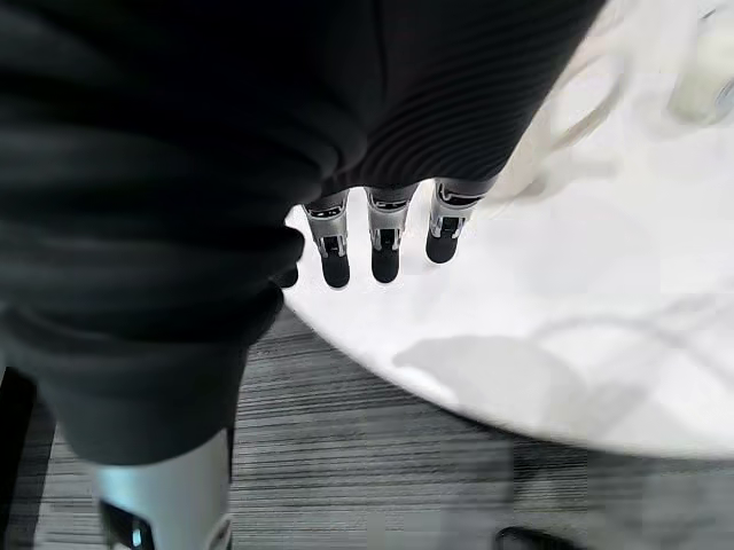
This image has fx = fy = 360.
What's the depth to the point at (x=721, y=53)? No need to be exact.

25 cm.

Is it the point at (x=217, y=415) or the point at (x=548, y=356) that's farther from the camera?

The point at (x=548, y=356).

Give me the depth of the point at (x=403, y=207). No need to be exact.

16 cm.

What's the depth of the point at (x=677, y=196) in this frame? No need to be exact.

24 cm.

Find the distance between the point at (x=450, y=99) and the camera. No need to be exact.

7 cm.

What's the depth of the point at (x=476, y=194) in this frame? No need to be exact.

13 cm.

